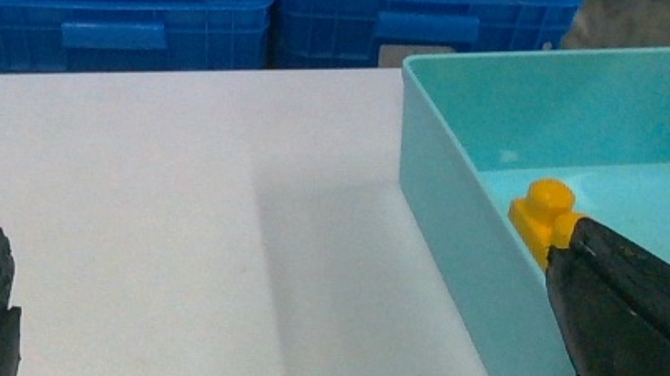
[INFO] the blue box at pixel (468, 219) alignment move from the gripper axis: right: 4.6 inches, down: 6.9 inches
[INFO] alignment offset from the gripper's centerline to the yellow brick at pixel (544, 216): right: 6.9 inches, down: 7.7 inches
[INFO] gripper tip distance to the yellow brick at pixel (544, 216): 13.8 inches
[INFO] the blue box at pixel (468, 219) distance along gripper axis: 8.0 inches
